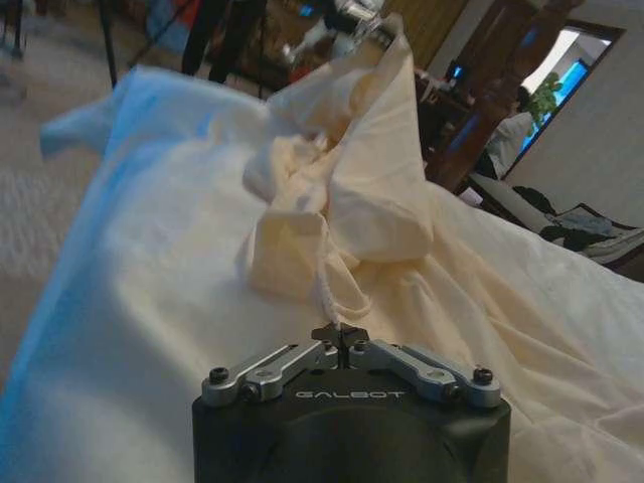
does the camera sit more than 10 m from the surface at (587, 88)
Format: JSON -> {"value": false}
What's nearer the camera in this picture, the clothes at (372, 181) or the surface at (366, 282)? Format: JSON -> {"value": "surface at (366, 282)"}
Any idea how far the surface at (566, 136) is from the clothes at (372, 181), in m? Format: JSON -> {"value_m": 4.49}
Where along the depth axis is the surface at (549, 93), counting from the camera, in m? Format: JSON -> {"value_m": 4.25}
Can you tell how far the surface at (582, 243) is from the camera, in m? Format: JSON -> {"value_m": 2.95}
